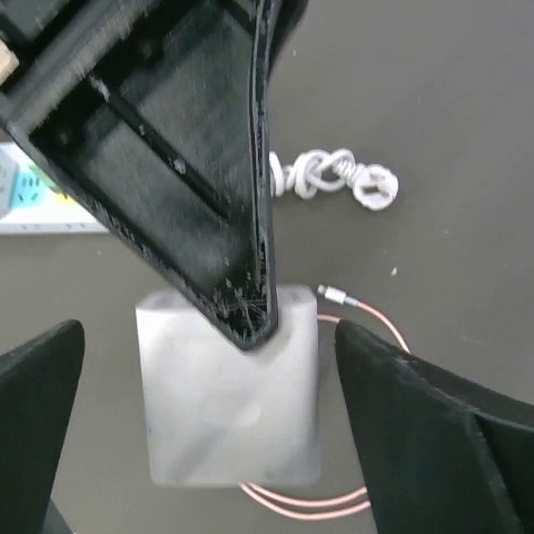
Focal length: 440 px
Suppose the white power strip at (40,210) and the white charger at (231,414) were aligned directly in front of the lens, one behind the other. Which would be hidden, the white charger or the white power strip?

the white power strip

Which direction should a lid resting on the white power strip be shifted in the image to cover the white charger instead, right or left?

right

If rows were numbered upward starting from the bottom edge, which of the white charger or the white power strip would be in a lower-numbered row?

the white charger

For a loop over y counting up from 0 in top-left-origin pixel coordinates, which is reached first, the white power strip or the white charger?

the white power strip

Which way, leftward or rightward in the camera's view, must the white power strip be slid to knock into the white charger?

rightward

